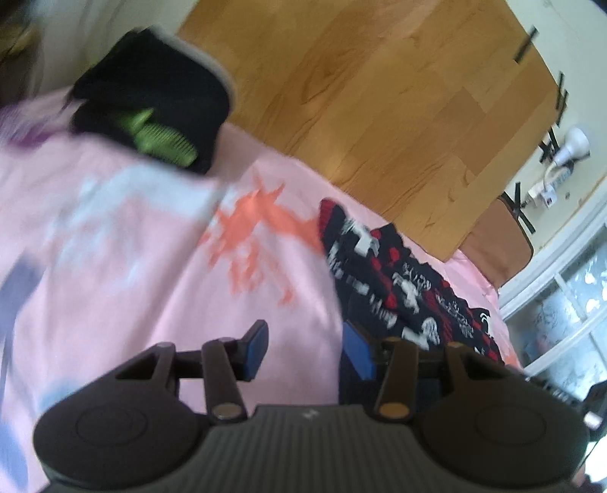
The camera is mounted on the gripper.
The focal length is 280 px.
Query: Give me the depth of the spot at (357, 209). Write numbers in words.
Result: Fifty centimetres
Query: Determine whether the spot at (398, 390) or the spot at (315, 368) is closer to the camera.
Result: The spot at (398, 390)
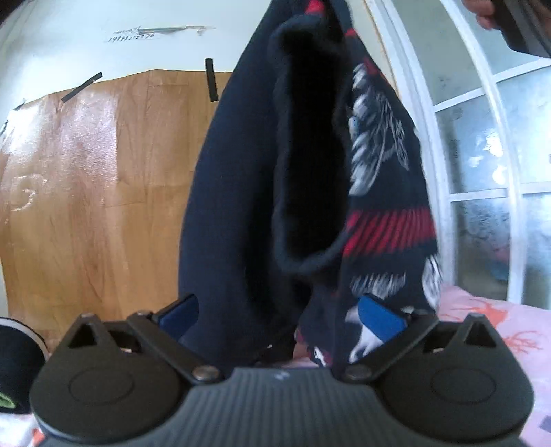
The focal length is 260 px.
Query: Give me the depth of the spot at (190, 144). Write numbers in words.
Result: Forty-six centimetres
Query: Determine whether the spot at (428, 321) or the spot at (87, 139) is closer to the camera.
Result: The spot at (428, 321)
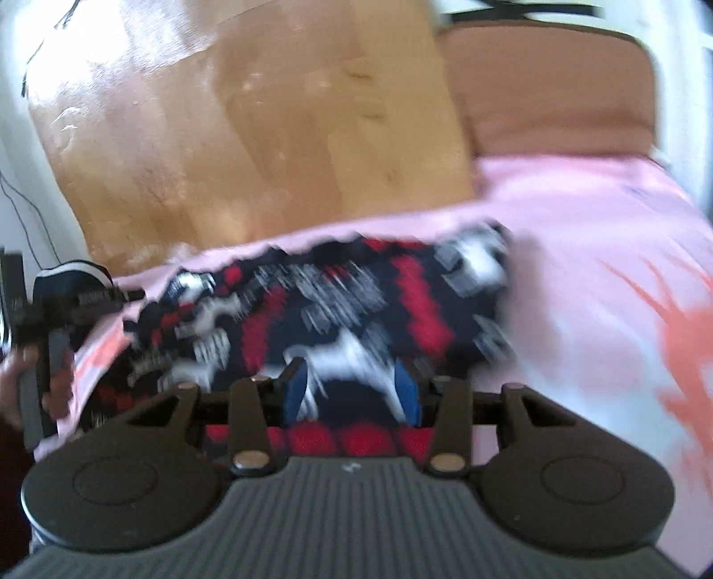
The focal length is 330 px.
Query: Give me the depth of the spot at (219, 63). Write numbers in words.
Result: Thirty-three centimetres
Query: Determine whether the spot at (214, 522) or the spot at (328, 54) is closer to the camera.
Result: The spot at (214, 522)
